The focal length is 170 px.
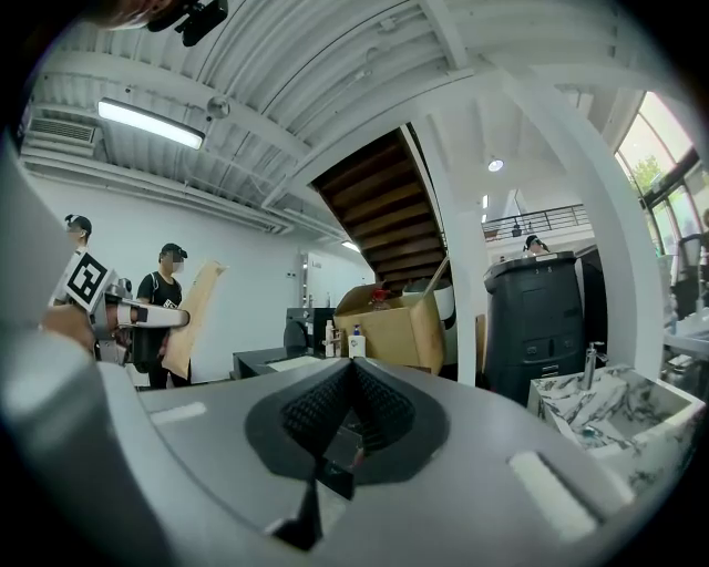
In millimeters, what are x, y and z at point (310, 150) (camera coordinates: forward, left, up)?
(1574, 510, 1437)

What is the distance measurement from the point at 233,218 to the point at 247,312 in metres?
1.489

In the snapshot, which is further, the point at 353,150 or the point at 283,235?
the point at 283,235

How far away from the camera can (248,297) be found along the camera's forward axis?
2384mm

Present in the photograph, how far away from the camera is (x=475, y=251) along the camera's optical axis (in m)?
1.691

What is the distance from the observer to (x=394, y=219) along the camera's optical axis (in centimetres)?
209.1

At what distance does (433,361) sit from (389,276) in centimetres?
224.1

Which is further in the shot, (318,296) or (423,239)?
(318,296)

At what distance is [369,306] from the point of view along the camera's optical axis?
1299mm

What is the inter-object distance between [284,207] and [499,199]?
6.922 m

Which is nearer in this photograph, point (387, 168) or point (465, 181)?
point (387, 168)

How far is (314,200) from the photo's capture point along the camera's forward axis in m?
2.225

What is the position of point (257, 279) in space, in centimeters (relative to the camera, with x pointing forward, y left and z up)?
(254.0, 163.5, -2.4)

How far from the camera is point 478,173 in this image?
387.0cm

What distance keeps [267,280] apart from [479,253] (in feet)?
10.248

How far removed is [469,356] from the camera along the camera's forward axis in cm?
73.0

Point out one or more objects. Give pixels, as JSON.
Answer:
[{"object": "packet", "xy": [189, 315]}]

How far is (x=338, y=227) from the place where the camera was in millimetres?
3140
